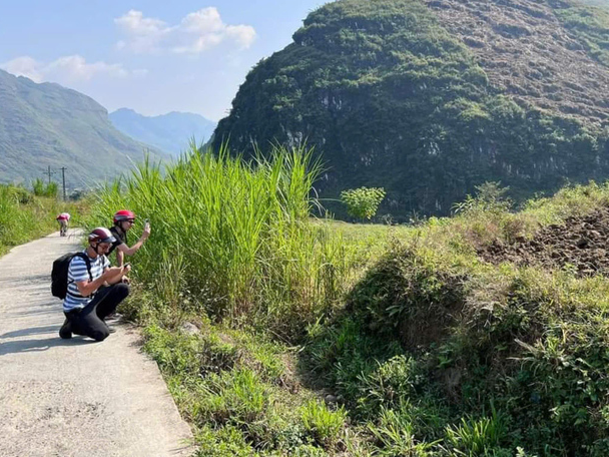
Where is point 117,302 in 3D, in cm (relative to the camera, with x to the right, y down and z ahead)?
(-196, 77, 572)

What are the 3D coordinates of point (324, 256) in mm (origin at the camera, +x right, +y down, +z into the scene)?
(222, 313, 6160)

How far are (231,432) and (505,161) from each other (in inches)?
3167

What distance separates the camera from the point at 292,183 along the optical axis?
21.7ft

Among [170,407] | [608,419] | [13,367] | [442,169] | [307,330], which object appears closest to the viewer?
[608,419]

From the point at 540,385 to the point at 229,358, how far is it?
97.2 inches

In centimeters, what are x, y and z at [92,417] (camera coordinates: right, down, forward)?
(-144, 128, 370)

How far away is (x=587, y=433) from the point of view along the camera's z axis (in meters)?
2.97

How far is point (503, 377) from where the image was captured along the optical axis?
361 cm

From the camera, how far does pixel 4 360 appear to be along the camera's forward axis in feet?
16.0

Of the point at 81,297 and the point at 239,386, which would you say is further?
the point at 81,297

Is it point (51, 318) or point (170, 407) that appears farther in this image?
point (51, 318)

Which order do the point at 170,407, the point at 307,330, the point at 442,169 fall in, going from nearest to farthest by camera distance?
the point at 170,407 → the point at 307,330 → the point at 442,169

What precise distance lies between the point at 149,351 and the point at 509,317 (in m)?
3.08

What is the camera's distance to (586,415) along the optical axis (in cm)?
297

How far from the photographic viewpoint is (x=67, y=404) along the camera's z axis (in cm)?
390

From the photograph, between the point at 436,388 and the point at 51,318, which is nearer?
the point at 436,388

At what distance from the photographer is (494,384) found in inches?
144

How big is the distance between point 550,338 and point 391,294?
6.35ft

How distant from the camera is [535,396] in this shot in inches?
130

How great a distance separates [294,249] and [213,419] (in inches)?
111

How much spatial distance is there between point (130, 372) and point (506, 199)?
199 inches

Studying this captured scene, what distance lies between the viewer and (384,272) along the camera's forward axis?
5.39 meters
